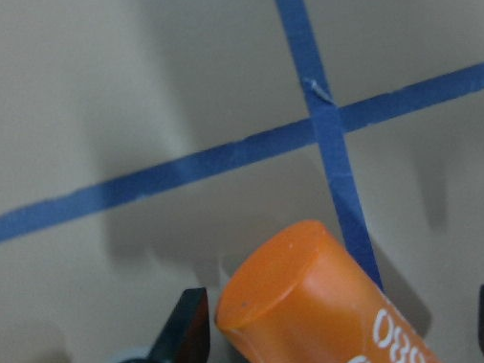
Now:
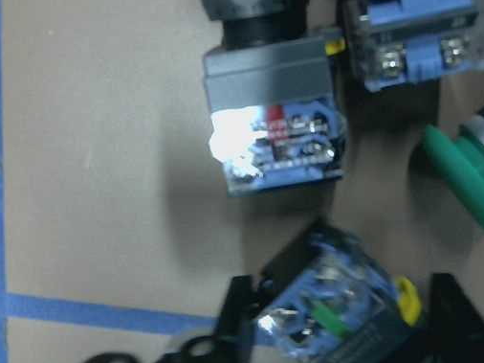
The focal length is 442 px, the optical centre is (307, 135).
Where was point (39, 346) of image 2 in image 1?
out of view
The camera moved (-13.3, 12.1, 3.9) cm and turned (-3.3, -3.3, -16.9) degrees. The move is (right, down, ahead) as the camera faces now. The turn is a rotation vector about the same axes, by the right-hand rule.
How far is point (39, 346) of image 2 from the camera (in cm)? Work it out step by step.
Match in image 1: out of view, so can't triangulate
Estimated depth: about 18.1 cm
